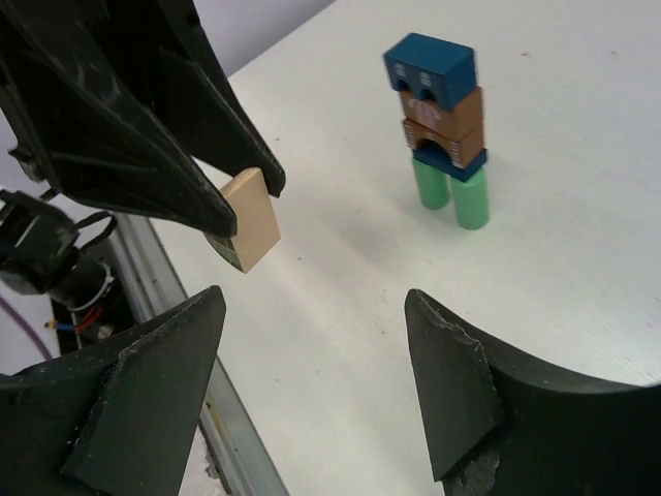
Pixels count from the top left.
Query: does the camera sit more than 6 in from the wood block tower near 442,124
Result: yes
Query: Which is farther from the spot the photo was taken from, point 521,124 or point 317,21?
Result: point 317,21
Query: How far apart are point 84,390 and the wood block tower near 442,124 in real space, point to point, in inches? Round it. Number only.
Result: 11
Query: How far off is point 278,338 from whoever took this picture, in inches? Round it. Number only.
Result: 15
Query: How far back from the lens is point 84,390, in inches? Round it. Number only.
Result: 3
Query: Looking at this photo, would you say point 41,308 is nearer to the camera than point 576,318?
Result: no
